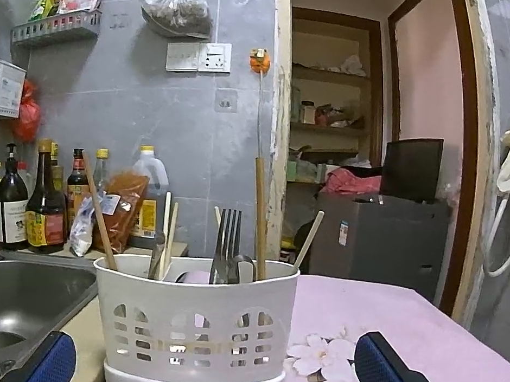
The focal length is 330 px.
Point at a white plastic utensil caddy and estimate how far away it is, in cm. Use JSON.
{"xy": [214, 342], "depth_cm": 28.0}
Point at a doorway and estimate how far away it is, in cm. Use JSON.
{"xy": [476, 122], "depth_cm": 80.5}
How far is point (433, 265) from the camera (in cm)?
123.9
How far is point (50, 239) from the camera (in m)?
0.714
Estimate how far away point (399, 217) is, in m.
1.204
